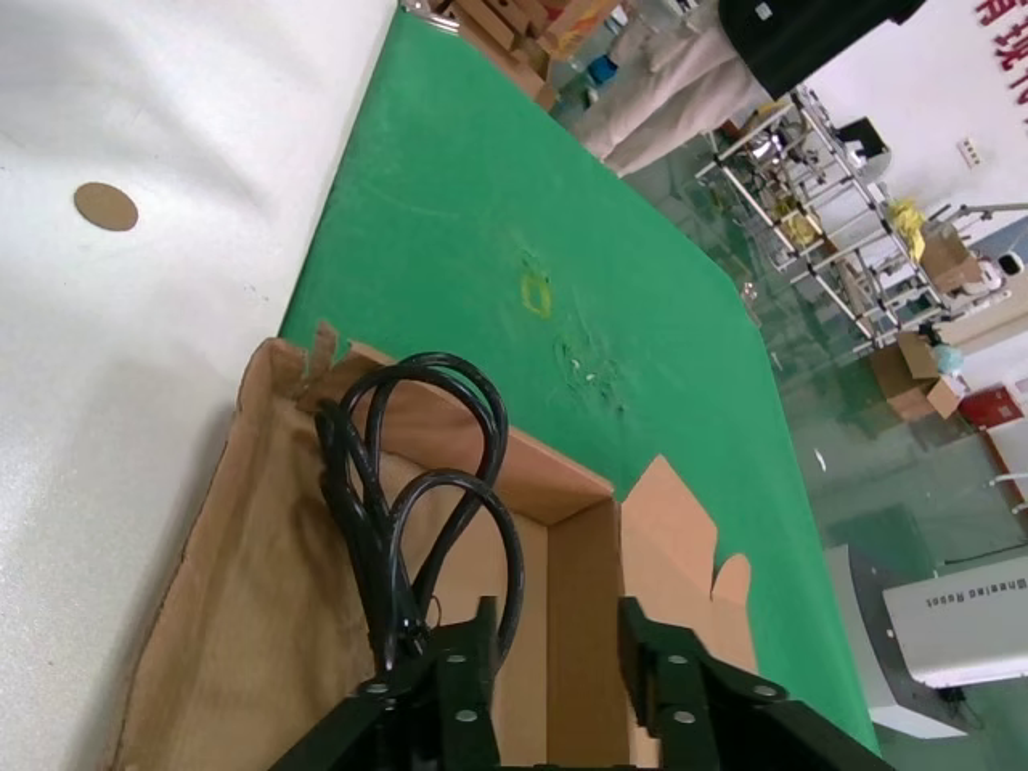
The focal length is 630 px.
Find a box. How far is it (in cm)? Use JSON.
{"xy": [905, 368], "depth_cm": 480.2}
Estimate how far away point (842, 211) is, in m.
4.429
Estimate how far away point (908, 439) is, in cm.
461.1
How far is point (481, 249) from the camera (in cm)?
47.7
